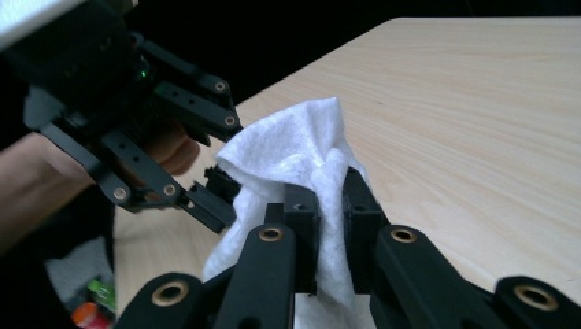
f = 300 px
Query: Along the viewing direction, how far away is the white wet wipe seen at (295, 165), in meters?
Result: about 0.095 m
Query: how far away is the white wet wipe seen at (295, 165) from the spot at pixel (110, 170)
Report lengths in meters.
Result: about 0.099 m
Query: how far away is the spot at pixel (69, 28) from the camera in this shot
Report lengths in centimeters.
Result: about 11.1 cm
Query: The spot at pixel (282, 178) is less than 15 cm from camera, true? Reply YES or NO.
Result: YES
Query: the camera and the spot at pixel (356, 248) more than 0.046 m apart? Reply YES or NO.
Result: YES
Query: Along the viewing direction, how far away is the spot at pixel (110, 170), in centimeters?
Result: about 14.1 cm
